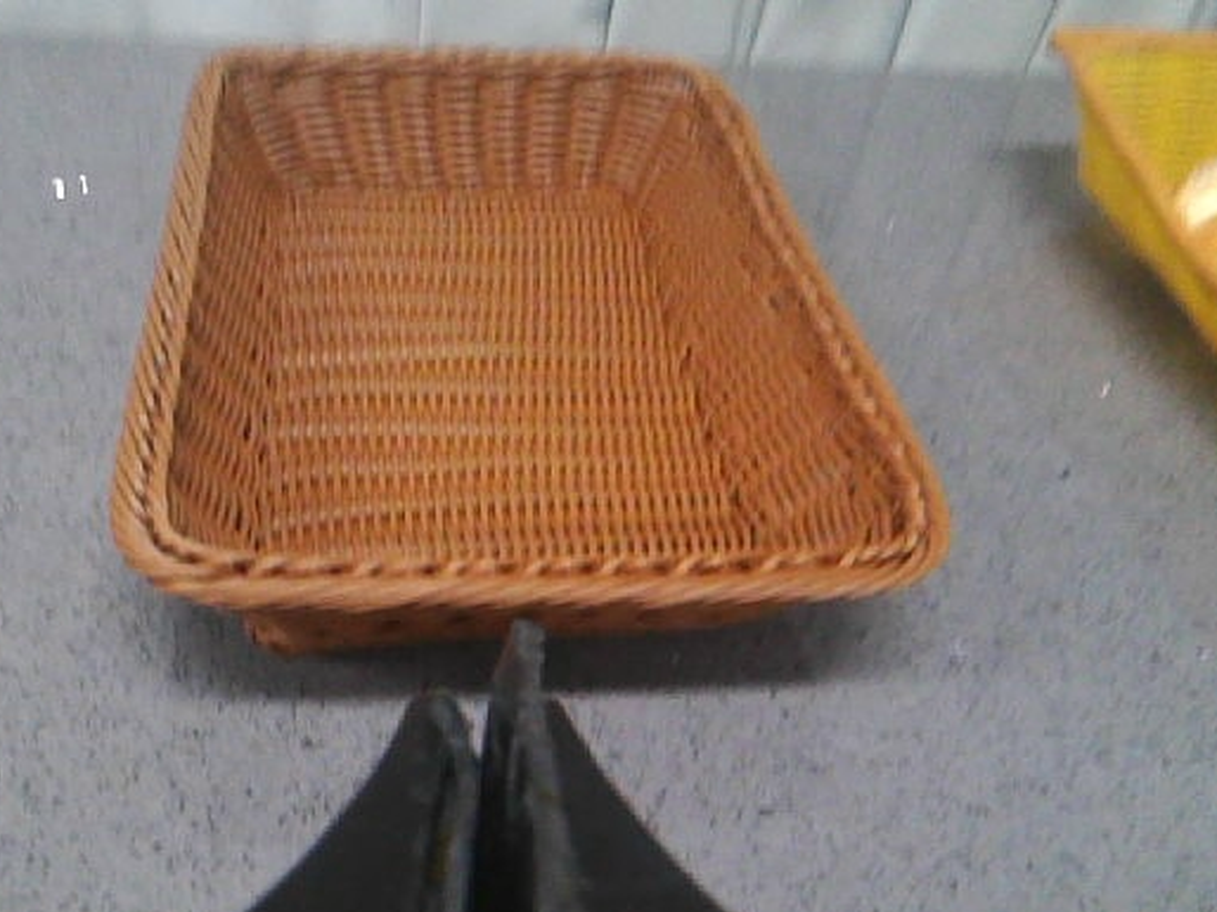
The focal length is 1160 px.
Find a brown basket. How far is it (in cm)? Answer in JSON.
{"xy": [503, 349], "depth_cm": 47.1}
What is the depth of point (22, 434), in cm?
43.2
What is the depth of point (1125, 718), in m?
0.379
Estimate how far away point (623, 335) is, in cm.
48.7
